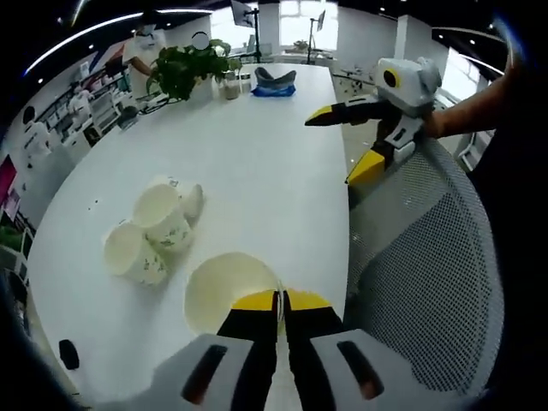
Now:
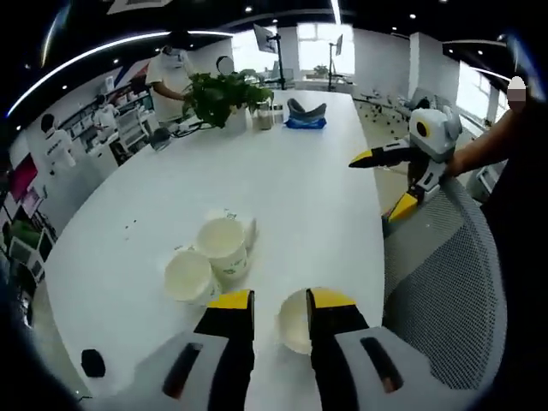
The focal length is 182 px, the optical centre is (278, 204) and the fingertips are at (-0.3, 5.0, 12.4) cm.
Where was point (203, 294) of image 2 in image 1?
[134, 267]
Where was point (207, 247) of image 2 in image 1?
[142, 217]
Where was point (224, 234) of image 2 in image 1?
[159, 201]
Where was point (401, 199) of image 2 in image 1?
[364, 155]
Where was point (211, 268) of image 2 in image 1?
[145, 239]
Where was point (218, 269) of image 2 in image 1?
[155, 241]
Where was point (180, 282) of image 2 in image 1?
[117, 256]
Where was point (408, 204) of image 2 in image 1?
[373, 162]
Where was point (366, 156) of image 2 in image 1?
[324, 112]
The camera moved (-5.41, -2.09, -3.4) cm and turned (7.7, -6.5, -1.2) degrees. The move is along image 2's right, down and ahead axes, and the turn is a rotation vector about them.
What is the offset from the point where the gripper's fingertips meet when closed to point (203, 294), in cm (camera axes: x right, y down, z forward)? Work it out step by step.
Match in image 1: (134, 267)
Lens distortion: too large to triangulate
Depth ≈ 18.7 cm
Right of the camera ≈ -9.1 cm
Down from the camera ≈ 10.8 cm
Offset = (right, down, depth) - fingertips = (-9.1, 10.8, 18.7) - (-0.3, 5.0, 12.4) = (-8.8, 5.8, 6.3) cm
Between the fingers? no
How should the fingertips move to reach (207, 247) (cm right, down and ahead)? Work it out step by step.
Match in image 1: (142, 217)
Lens distortion: too large to triangulate
Depth ≈ 23.0 cm
Right of the camera ≈ -9.6 cm
Down from the camera ≈ 5.9 cm
Offset = (right, down, depth) - fingertips = (-9.6, 5.9, 23.0) - (-0.3, 5.0, 12.4) = (-9.3, 0.9, 10.6) cm
Between the fingers? no
